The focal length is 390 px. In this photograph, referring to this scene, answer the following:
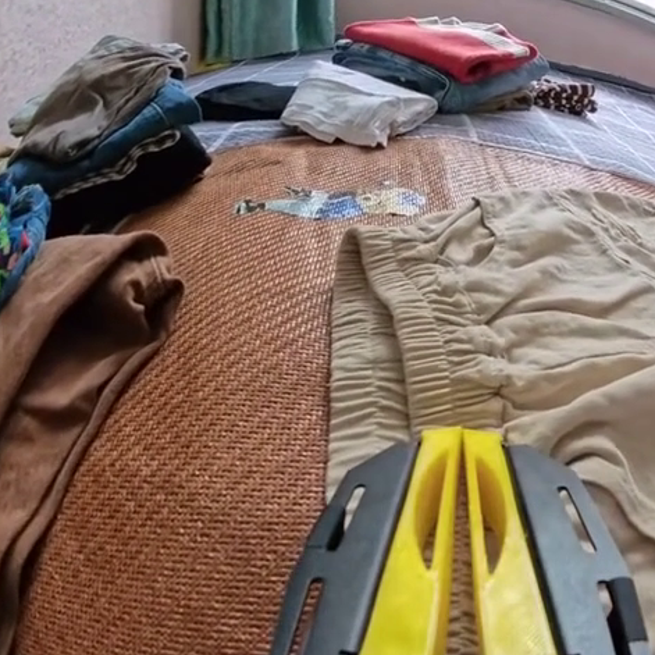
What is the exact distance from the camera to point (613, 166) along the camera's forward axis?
0.610m

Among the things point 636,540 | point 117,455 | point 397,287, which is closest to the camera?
point 636,540

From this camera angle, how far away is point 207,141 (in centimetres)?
69.8

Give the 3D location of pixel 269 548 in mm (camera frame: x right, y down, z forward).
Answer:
(-34, 101, 171)

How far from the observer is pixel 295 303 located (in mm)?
305

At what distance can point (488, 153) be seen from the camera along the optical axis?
0.571 m

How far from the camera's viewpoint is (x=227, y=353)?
0.269 m

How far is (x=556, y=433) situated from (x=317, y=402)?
5.51 inches

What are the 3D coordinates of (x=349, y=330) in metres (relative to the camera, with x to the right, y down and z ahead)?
(0.015, 0.002, 0.275)

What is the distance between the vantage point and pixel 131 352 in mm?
278

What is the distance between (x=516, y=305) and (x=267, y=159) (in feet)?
1.441

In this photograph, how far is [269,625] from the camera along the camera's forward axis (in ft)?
0.481

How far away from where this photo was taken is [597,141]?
0.736m

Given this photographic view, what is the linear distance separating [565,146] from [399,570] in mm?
843

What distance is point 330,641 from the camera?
5.6cm

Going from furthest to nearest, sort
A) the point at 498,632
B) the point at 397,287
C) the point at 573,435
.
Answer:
the point at 397,287, the point at 573,435, the point at 498,632

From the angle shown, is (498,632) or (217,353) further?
(217,353)

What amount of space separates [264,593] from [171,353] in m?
0.180

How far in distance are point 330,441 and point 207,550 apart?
8.6 cm

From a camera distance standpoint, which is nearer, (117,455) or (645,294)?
(117,455)

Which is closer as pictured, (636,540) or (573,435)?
(636,540)

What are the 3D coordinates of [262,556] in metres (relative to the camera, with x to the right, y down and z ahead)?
(-0.038, 0.105, 0.169)

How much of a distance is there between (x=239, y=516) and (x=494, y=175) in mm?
517
